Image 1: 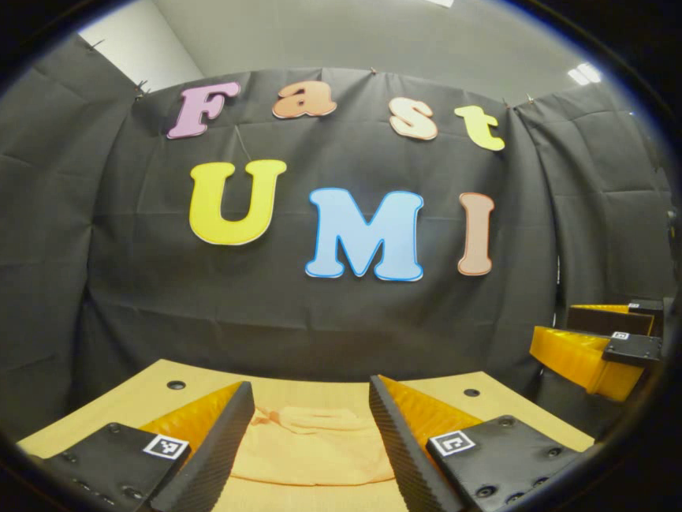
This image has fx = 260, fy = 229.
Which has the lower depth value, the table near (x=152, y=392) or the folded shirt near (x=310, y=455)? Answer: The folded shirt.
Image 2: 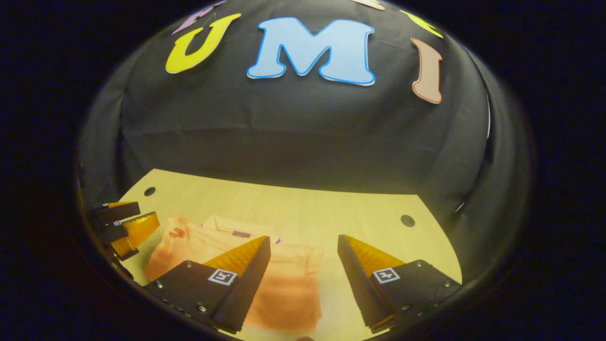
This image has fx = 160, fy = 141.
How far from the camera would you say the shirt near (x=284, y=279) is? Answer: ~8.5 inches.
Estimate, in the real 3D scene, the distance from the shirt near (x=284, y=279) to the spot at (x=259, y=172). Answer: ~13.6 inches.
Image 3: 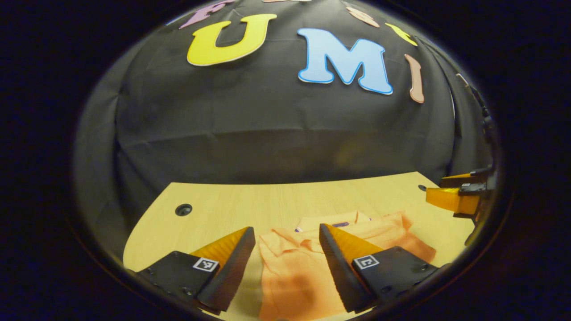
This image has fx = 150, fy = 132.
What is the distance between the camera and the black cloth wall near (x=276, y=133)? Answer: ~18.0 inches.
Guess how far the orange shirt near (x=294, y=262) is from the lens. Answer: ~8.6 inches.
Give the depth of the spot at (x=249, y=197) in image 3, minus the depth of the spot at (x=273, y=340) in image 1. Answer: -14.2 inches.
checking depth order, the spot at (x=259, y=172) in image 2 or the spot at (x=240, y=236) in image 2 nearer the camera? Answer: The spot at (x=240, y=236) in image 2.
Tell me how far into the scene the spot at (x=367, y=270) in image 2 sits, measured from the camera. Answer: ~3.1 inches.
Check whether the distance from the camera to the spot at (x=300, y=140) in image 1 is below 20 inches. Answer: No.
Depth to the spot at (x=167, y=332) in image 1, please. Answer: ~29.0 inches.
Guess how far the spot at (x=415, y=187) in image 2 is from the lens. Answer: ~18.3 inches.
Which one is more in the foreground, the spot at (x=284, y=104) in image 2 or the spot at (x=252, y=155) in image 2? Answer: The spot at (x=284, y=104) in image 2.
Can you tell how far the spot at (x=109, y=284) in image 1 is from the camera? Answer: ~28.4 inches.
